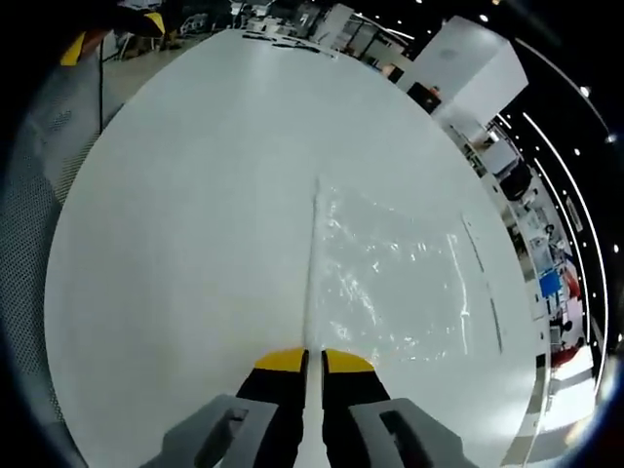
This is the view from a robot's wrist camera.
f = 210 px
The range from the camera to the bag located at 390,283 is 0.17 meters.
Of the two, point 317,164 and point 243,320, the one nearest the camera is point 243,320.
Of point 362,116 and point 466,311, the more remote from the camera is point 362,116.
Relative to the camera, point 426,117 sits at a depth of 0.74 meters.
